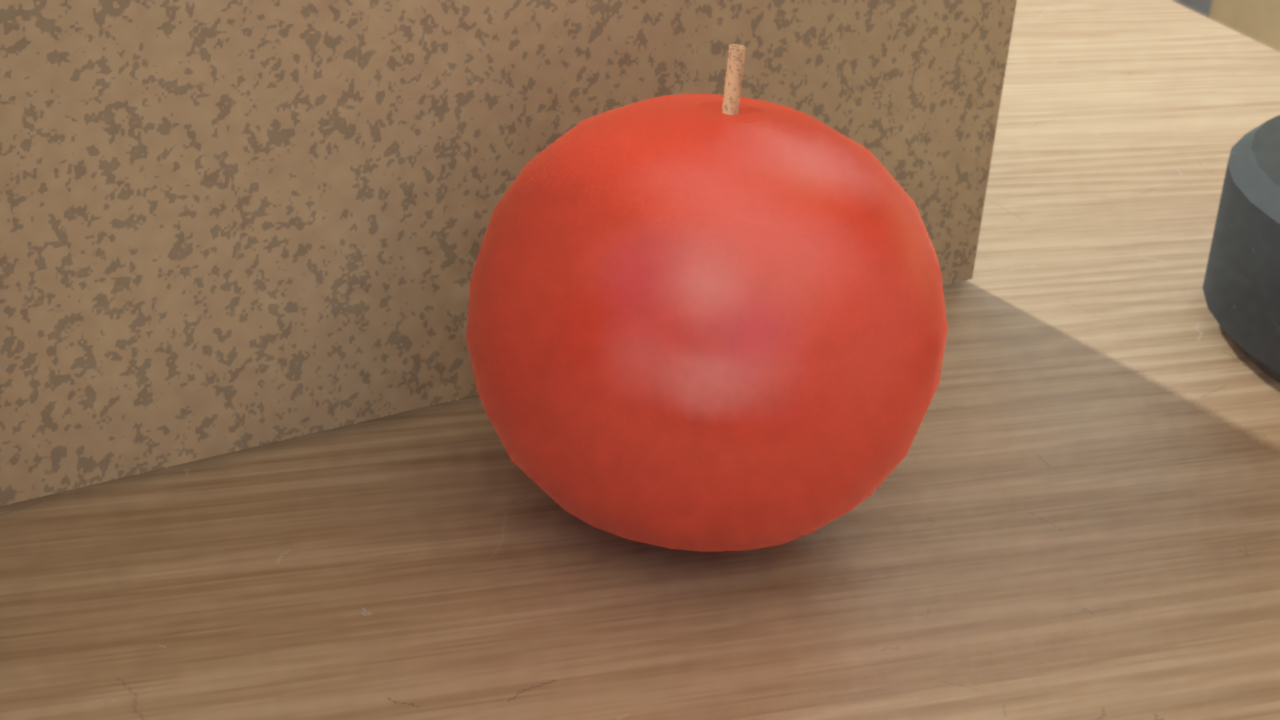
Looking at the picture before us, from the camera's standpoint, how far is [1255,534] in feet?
1.320

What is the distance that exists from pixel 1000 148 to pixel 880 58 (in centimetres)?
13.5

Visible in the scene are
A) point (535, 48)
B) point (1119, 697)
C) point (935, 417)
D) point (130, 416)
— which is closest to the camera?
point (1119, 697)

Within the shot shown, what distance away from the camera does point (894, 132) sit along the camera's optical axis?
1.530 ft

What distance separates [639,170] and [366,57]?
0.058 meters

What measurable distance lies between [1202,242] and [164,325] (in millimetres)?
256

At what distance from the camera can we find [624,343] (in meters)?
0.340

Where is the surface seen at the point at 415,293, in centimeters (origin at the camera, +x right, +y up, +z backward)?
(-3.8, 1.1, -40.5)

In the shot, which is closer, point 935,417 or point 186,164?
point 186,164

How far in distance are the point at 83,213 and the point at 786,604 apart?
4.72 inches

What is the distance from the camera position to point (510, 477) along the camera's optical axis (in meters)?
0.396

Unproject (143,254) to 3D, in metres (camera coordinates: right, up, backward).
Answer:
(-0.075, 0.016, -0.368)

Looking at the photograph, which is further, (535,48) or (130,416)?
(535,48)

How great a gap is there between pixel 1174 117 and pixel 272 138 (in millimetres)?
317

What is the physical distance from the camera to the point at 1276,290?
0.457 metres

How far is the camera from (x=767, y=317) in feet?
1.112

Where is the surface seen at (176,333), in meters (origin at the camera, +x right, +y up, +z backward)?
(-0.072, 0.004, -0.377)

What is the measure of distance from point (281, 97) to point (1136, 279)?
0.694 feet

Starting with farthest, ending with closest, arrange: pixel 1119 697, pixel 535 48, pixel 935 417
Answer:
pixel 935 417 > pixel 535 48 > pixel 1119 697

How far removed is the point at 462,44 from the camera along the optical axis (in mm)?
392

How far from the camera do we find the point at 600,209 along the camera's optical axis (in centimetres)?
34.6

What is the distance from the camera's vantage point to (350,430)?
1.332 ft

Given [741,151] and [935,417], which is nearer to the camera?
[741,151]
